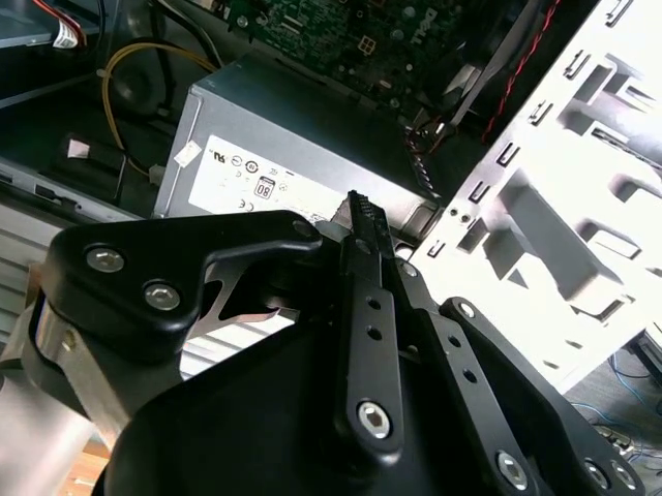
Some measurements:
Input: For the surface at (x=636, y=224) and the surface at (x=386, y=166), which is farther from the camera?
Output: The surface at (x=636, y=224).
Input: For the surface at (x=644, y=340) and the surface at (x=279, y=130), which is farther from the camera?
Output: The surface at (x=644, y=340).
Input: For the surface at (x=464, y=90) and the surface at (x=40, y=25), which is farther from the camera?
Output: The surface at (x=40, y=25).
